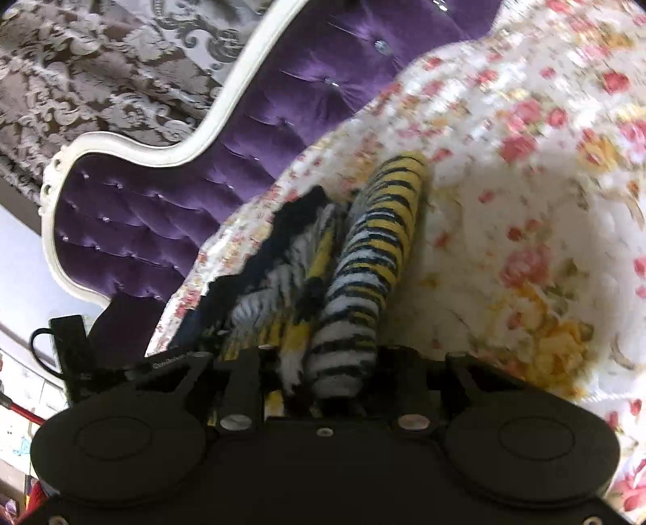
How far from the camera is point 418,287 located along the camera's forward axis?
140 mm

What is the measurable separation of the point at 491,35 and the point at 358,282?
295mm

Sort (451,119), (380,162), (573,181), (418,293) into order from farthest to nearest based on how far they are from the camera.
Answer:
1. (380,162)
2. (451,119)
3. (418,293)
4. (573,181)

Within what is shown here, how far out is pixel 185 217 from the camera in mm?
585

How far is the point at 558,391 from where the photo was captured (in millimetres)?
69

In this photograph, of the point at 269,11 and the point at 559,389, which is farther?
the point at 269,11

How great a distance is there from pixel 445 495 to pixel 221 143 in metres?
0.53

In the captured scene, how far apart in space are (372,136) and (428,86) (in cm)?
7.5

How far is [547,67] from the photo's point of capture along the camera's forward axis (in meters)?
0.13

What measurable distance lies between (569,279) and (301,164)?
0.32m

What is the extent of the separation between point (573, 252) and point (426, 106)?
0.19m

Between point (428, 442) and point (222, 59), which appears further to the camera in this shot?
point (222, 59)

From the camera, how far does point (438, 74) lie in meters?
0.23

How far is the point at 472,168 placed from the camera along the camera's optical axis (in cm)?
14.7

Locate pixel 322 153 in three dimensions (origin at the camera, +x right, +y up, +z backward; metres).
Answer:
(-0.005, 0.126, -0.328)

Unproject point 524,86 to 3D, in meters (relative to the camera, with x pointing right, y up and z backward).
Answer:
(0.127, 0.115, -0.137)

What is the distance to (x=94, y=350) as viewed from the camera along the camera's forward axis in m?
0.57

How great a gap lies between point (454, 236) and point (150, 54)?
521mm

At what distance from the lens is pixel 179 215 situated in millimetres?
583

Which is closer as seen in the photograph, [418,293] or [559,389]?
[559,389]

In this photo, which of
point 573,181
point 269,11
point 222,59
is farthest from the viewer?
point 222,59

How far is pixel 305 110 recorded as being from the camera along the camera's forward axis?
1.213 ft

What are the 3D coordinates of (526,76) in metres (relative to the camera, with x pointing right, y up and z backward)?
(0.134, 0.126, -0.139)
